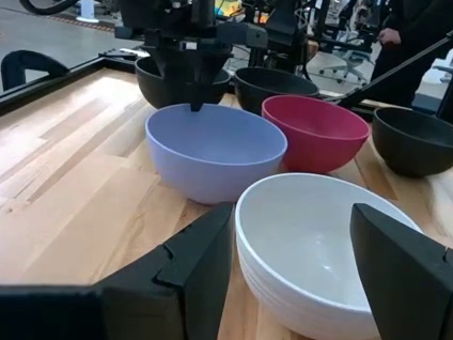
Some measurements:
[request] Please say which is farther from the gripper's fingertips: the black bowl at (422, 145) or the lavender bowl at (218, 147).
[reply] black bowl
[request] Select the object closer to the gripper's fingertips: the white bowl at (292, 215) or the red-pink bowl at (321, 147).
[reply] white bowl
